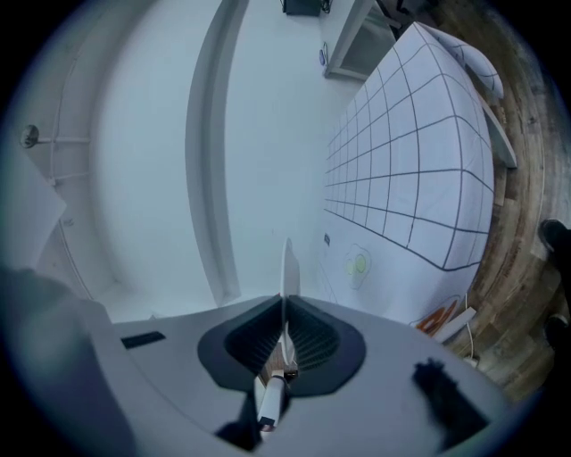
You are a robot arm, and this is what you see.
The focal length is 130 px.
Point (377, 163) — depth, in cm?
around 24.6 cm
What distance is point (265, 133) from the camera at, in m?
around 0.667 m
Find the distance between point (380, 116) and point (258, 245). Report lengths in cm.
around 86.0 cm
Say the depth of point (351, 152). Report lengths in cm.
around 36.7 cm
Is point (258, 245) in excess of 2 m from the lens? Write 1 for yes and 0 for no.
0
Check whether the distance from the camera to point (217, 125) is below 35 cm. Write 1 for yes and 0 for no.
0
